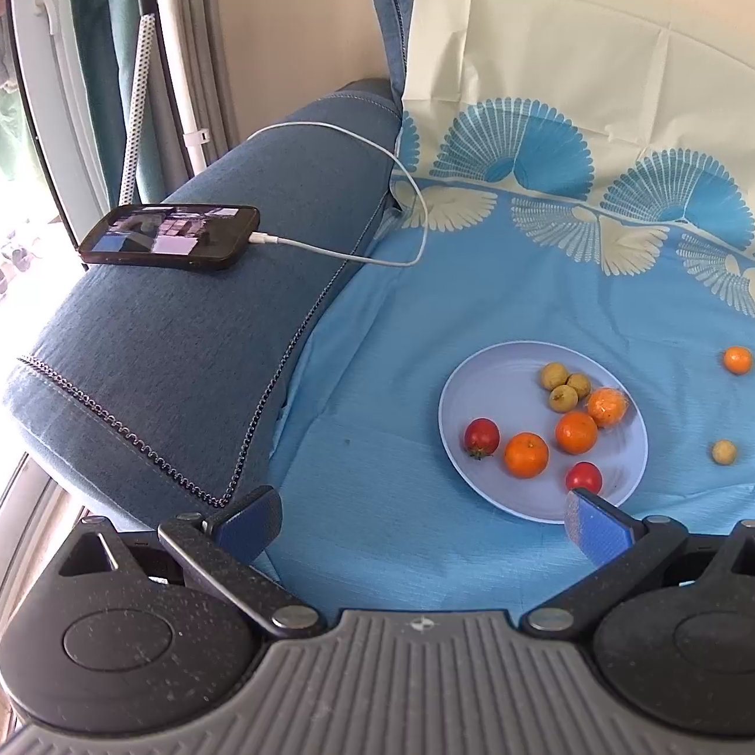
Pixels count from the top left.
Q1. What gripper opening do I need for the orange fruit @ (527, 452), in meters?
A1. 0.037 m

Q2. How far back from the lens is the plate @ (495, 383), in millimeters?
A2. 407 mm

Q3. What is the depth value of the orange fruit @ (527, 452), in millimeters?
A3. 338 mm

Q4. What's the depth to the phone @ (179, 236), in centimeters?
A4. 28.4 cm

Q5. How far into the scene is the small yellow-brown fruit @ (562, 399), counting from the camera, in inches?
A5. 15.1 in

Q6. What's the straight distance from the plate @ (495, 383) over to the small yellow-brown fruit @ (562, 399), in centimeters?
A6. 6.6 cm

